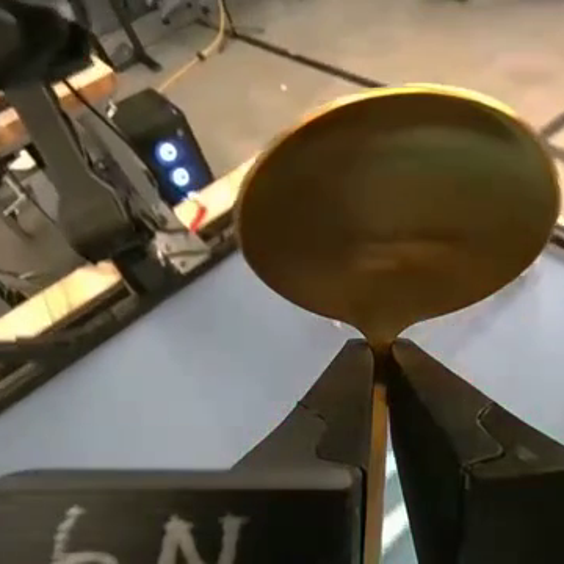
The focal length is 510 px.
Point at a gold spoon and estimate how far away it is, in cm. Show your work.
Pixel: (397, 210)
Endpoints: (275, 289), (523, 122)
Size in pixels = √((523 − 275)² + (289 − 122)²) = 299 px
True size ≈ 5.8 cm
Depth = focal length × true size / size in pixels = 510 × 5.8 / 299 = 9.9 cm
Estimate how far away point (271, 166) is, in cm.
9.5
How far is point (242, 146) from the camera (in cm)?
268.8
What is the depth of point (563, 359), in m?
0.467
